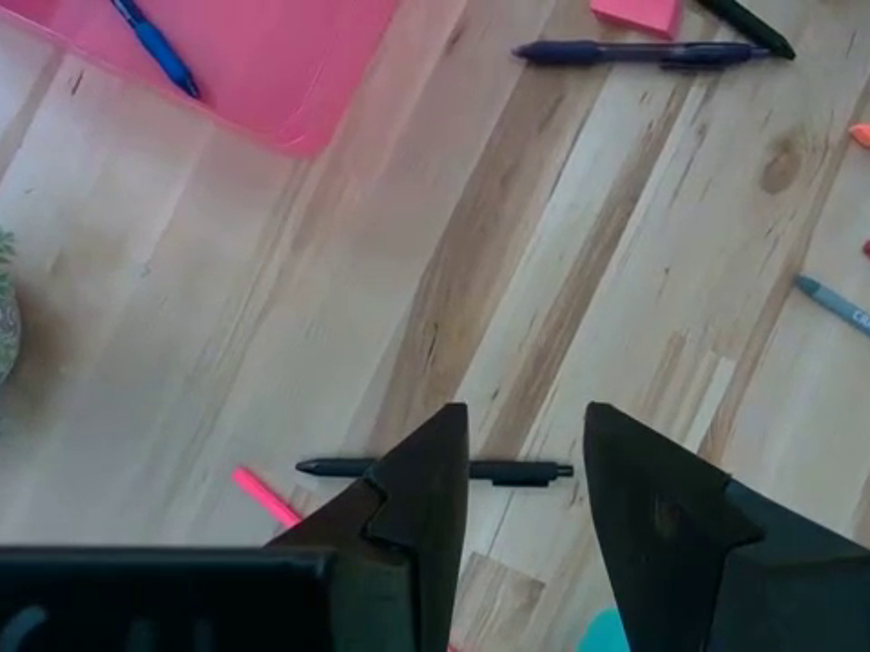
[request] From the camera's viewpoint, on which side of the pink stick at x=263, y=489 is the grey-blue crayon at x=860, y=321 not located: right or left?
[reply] left
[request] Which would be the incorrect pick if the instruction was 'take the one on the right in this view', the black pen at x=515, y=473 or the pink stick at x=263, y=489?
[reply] the pink stick
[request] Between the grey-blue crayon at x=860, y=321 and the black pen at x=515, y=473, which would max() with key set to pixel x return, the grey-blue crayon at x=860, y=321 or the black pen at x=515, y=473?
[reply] the grey-blue crayon
